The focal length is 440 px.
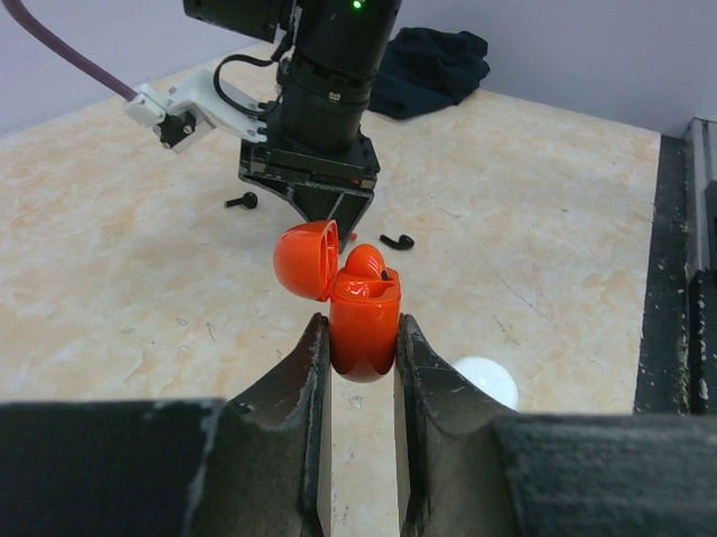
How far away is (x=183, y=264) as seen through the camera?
372mm

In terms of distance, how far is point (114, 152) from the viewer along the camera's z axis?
19.82 inches

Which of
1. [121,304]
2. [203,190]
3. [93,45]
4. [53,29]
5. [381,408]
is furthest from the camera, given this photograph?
[93,45]

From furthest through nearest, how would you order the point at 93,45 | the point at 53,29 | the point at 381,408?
the point at 93,45
the point at 53,29
the point at 381,408

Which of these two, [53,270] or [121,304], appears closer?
[121,304]

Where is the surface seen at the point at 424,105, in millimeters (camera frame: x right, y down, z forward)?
(83, -227, 606)

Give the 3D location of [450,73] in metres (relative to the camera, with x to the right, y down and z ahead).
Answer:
(0.123, -0.277, 0.616)

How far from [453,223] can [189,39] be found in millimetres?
558

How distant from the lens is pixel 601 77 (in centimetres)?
67.3

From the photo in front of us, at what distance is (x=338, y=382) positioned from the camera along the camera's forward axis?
11.69 inches

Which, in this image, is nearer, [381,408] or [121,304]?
[381,408]

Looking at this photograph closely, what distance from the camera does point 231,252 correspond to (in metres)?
0.386

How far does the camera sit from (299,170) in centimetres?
30.9

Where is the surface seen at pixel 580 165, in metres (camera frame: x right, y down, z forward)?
(0.267, -0.129, 0.536)

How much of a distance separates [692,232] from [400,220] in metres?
0.314

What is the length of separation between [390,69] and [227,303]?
1.461 feet

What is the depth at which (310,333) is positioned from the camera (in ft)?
0.381

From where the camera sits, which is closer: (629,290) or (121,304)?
(121,304)

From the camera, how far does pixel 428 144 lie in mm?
554

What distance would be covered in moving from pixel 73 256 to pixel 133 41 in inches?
16.01

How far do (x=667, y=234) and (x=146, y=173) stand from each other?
0.568 m

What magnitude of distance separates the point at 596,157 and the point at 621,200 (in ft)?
0.331

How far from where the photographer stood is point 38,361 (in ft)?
0.969
